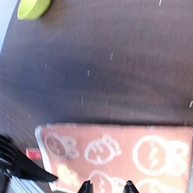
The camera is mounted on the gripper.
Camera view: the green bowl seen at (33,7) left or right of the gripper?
Left.

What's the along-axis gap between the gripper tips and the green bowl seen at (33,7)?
About 0.285 m.

